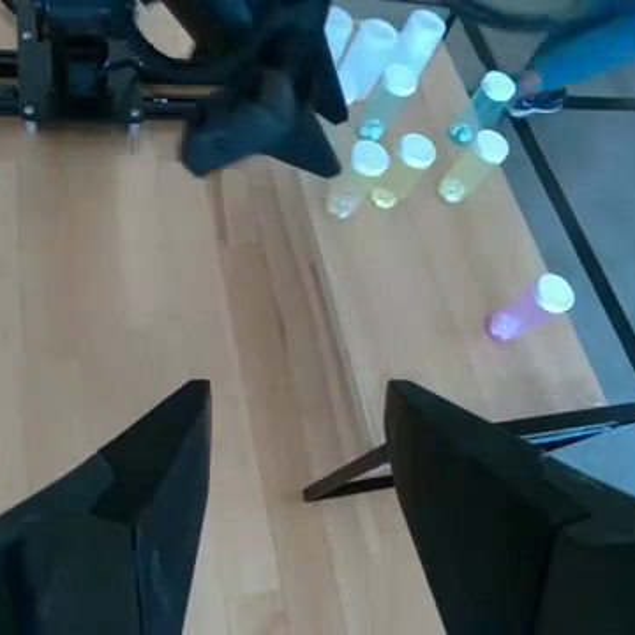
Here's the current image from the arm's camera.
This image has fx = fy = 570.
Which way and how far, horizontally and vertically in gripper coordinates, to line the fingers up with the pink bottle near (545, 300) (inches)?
right: 7.6 / down: 2.6

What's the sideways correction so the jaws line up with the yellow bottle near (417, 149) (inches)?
right: 4.7

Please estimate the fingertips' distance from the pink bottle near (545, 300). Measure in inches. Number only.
12.9

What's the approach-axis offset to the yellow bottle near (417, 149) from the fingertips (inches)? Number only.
12.8

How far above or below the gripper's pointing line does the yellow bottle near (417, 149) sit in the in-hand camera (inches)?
up: 1.0

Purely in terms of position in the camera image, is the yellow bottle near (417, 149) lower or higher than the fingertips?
higher

